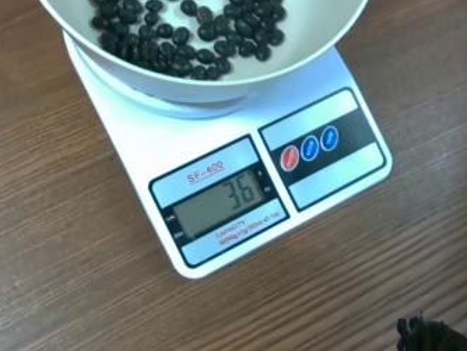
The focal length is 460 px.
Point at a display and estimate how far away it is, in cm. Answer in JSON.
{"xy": [232, 197], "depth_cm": 26.4}
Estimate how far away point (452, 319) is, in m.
0.285
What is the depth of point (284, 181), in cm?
27.0
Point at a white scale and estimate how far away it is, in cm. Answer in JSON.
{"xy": [241, 167], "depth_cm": 26.6}
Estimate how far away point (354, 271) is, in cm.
28.4
